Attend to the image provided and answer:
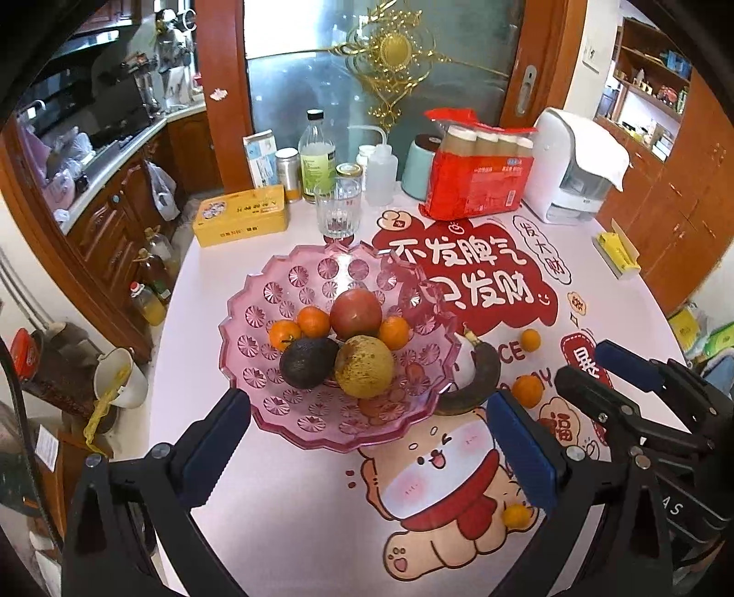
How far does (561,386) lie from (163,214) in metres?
1.847

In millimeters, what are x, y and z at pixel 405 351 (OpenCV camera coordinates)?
(50, 49, 349)

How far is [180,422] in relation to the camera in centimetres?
29.1

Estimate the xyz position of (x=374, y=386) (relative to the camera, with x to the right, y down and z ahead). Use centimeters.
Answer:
(0.9, 7.8, 28.9)

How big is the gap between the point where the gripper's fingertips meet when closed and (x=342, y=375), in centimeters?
17.0

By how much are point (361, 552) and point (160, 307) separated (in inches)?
57.27

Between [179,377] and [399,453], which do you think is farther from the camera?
[179,377]

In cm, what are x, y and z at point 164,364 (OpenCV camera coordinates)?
(-29.7, 7.8, 33.6)

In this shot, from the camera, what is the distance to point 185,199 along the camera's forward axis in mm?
1670

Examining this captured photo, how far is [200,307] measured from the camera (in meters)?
0.397

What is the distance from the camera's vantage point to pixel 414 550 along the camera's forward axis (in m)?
0.226

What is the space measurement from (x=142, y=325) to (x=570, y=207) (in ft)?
5.796

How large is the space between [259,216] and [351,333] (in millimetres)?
296

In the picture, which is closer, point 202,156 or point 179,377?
point 179,377

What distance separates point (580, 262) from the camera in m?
0.525

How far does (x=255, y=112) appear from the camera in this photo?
457 mm

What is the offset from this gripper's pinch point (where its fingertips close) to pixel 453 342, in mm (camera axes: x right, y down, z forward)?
(99, 0, 174)

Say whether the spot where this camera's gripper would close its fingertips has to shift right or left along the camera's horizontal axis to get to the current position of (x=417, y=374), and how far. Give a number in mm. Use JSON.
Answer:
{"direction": "right", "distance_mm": 60}

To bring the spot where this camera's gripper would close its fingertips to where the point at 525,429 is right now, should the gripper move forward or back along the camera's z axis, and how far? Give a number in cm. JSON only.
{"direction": "back", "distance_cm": 5.4}

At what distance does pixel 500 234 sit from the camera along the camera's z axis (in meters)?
0.545

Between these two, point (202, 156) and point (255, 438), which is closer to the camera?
point (255, 438)

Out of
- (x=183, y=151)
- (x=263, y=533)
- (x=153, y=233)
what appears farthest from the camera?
(x=183, y=151)

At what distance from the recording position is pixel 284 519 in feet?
0.793

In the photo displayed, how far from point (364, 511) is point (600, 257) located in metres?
0.787

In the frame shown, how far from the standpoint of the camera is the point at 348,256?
0.393 m

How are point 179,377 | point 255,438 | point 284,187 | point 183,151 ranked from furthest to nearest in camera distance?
point 183,151 > point 284,187 > point 179,377 > point 255,438

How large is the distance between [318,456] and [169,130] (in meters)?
2.136
